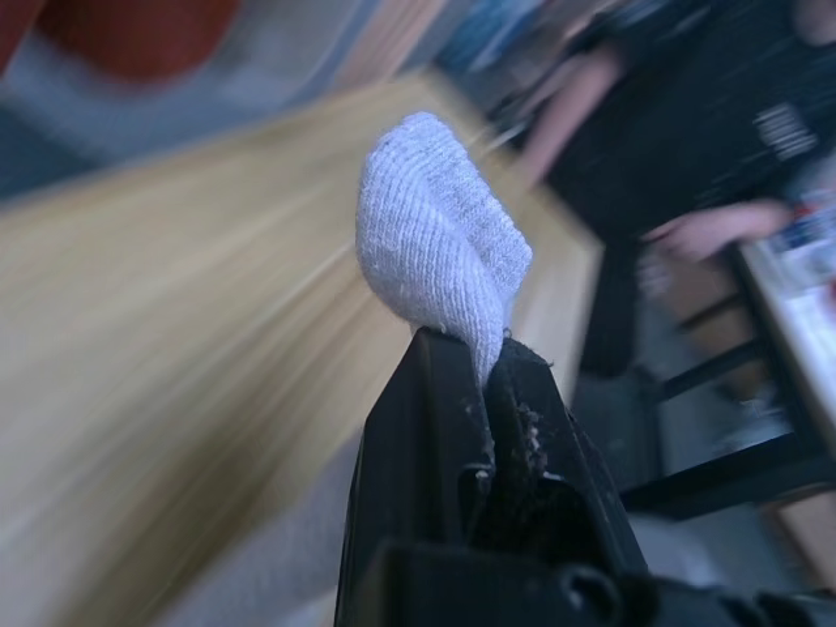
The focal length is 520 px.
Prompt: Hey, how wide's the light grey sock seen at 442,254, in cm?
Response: 3.9

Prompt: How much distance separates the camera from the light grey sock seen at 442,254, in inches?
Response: 3.1

